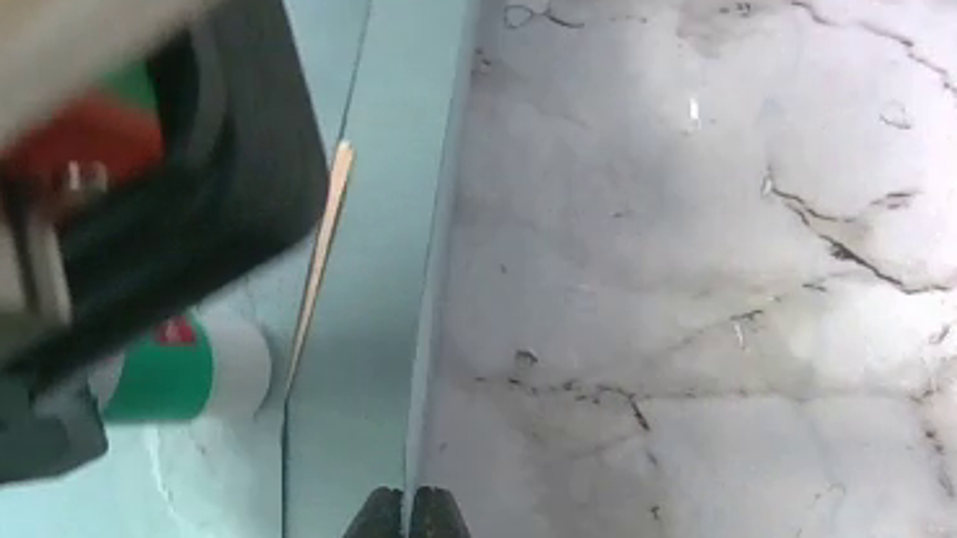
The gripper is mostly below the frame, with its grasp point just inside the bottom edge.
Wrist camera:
Quick one: fingertip distance to the green glue stick? (in mm) around 46 millimeters
